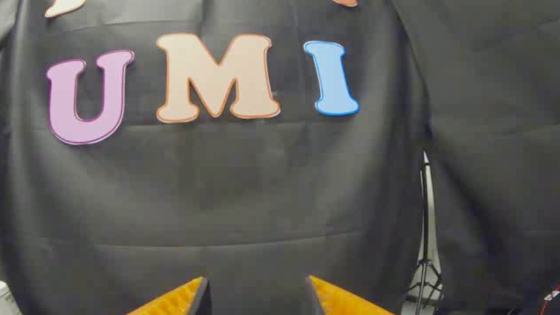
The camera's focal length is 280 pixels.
Please give distance of the tripod seen at x=425, y=269 from the point at x=91, y=181. -> Around 135.9 centimeters
Where along the depth axis is the tripod seen at x=425, y=269, counting from the camera? -> Around 108.6 centimeters
The point at x=400, y=241 or the point at x=199, y=209, farther from camera? -> The point at x=400, y=241
